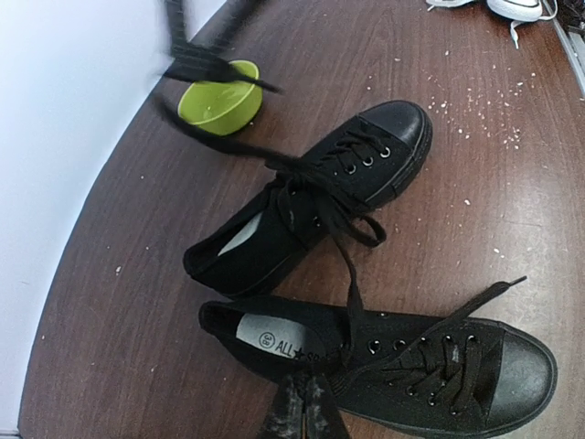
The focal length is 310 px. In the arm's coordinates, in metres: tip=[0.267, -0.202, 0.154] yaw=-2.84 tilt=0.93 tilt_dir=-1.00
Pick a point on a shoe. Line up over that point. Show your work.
Shoe: at (458, 375)
Going straight down, the gripper lands at: (352, 380)
Gap right in the picture ≈ 0.064 m
Gap up in the picture ≈ -0.003 m
Picture right, in the arm's axes = (cos(yaw), sin(yaw)) = (cos(-2.84), sin(-2.84)) = (-0.955, -0.297)
Picture up, in the arm's axes = (-sin(yaw), cos(yaw)) = (0.297, -0.955)
Move = gap right × picture right + gap up × picture up = 0.064 × (-0.955, -0.297) + (-0.003) × (0.297, -0.955) = (-0.062, -0.016) m
Goal = tip + move = (0.267, -0.202) + (-0.062, -0.016) = (0.205, -0.218) m
Distance to move = √((-0.062)² + (-0.016)²) = 0.064 m
Lined up already (within 0.02 m)? 0.064 ≥ 0.02, so no
